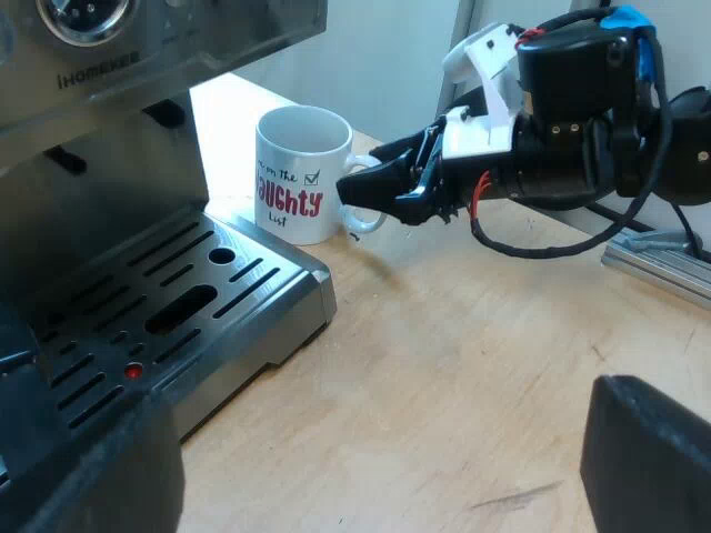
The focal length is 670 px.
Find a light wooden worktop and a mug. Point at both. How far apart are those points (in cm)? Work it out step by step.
Light wooden worktop: at (478, 366), depth ≈ 51.0 cm
Mug: at (298, 172), depth ≈ 54.1 cm
Offset in the image plane ≈ 20.7 cm
Depth offset = 54.1 - 51.0 = 3.1 cm
Distance = √(offset in the image plane² + depth offset²) = √(20.7² + 3.1²) = 20.9 cm
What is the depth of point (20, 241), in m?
0.40
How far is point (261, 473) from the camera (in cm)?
42.0
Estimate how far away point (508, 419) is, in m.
0.47
